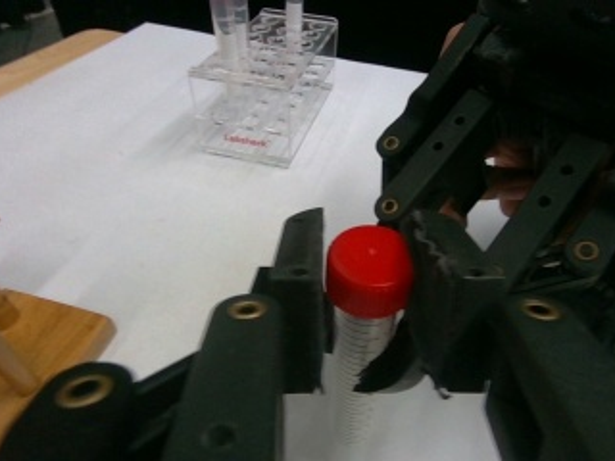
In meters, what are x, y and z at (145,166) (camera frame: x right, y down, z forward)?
(-0.133, -0.053, 0.351)

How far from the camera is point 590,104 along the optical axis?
0.11 metres

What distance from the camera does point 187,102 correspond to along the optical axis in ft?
1.41

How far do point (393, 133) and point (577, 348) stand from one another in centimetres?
9.4

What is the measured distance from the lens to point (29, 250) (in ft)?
0.92

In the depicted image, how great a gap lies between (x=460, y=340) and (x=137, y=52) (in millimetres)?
546

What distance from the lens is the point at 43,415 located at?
0.05 meters

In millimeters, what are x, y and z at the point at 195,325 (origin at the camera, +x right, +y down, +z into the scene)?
(-64, 55, 243)

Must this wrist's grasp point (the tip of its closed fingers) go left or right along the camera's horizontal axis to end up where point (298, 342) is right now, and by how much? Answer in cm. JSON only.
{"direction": "left", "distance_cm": 1.7}

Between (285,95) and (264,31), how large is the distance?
0.383ft

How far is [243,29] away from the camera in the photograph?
1.101 feet

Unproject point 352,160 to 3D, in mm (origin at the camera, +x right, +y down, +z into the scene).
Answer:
(40, -61, 363)

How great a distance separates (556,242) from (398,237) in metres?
0.04

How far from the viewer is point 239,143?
13.88 inches

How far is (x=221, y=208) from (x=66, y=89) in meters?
0.26

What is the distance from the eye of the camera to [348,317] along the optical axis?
9.4 cm

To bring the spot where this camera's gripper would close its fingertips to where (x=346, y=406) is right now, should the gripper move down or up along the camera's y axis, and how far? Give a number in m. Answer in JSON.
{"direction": "down", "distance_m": 0.054}

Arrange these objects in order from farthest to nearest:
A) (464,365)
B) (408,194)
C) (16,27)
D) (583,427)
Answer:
(16,27) > (408,194) > (464,365) > (583,427)

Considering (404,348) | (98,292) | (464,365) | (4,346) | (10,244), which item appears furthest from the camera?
(10,244)

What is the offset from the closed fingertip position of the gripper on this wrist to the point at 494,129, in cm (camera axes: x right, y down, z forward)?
(4.7, -4.1, 2.3)

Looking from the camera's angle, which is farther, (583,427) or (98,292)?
(98,292)

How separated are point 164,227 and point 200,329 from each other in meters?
0.09

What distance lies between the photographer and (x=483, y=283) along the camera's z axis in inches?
2.77

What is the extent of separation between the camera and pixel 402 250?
0.09 metres

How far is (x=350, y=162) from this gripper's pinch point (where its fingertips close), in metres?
0.26

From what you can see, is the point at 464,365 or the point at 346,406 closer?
the point at 464,365

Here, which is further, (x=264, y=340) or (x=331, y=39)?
(x=331, y=39)
